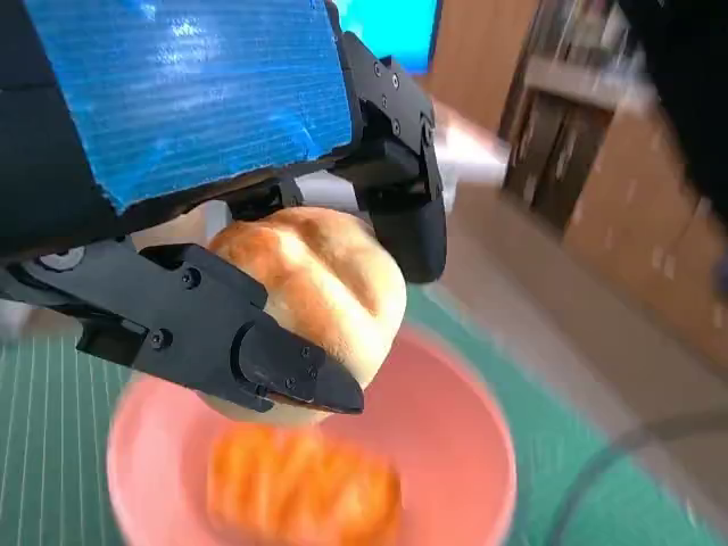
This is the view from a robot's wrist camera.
Question: How far from the camera would you say the pale bread roll at (323,291) is?
[1] 0.254 metres [2] 0.125 metres [3] 0.515 metres [4] 1.044 metres
Answer: [2] 0.125 metres

Question: How far from the camera would you say the point at (230,352) is?
[1] 0.151 metres [2] 0.087 metres
Answer: [2] 0.087 metres

Question: How far from the camera would you say the point at (360,294) is?
[1] 0.134 metres [2] 0.065 metres
Answer: [1] 0.134 metres

Question: How far from the camera would you say the point at (305,466) is?
[1] 0.229 metres [2] 0.117 metres [3] 0.060 metres [4] 0.031 metres
Answer: [1] 0.229 metres

Question: How far from the camera would you say the point at (130,464) is?
[1] 0.926 metres [2] 0.421 metres [3] 0.192 metres [4] 2.034 metres
Answer: [3] 0.192 metres

Question: How far from the camera would you say the point at (320,510) is?
[1] 0.462 metres [2] 0.313 metres [3] 0.212 metres
Answer: [3] 0.212 metres

